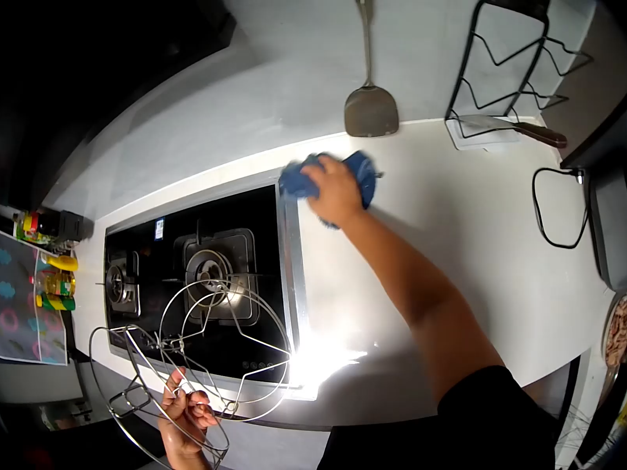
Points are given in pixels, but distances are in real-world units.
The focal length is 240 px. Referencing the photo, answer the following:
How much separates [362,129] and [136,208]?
691 mm

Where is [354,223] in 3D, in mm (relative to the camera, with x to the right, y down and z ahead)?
(65, -18, 378)

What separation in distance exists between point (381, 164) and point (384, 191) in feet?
0.198

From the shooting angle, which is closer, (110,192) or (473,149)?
(473,149)

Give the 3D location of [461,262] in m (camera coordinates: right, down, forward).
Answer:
(0.265, 0.050, 0.374)

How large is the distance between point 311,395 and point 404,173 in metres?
0.482

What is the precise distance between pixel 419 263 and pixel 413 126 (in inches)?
12.46

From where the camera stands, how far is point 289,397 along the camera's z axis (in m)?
0.416

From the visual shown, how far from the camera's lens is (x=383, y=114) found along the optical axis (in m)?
0.360

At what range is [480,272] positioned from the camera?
13.87 inches

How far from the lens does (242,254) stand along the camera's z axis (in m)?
0.478

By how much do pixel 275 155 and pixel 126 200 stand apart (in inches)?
23.52

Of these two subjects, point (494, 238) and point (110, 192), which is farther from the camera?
point (110, 192)

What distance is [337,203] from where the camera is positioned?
0.397 metres

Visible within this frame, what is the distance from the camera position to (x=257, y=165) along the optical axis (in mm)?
519

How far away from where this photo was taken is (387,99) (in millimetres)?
338

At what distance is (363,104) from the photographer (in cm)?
34.9

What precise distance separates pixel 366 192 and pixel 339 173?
0.066 meters

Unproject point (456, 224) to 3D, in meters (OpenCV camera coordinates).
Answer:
(0.265, -0.018, 0.393)

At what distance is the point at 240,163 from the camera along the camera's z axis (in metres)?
0.534
